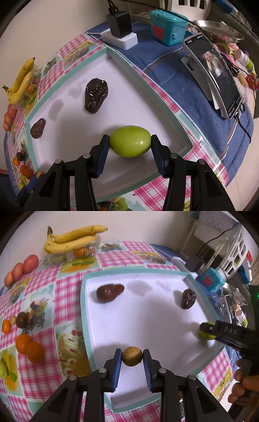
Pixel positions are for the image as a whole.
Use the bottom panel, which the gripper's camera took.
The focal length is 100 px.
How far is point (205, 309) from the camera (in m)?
0.222
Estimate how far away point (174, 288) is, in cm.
23.2
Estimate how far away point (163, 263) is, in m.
0.276
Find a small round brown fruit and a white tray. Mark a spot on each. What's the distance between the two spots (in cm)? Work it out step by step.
Small round brown fruit: pixel (132, 358), depth ≈ 11.2 cm
White tray: pixel (84, 315), depth ≈ 13.3 cm
Offset in the image plane ≈ 8.7 cm
Depth offset = 13.3 - 11.2 = 2.1 cm
Straight-line distance = sqrt(offset in the image plane^2 + depth offset^2) = sqrt(8.7^2 + 2.1^2) = 8.9 cm
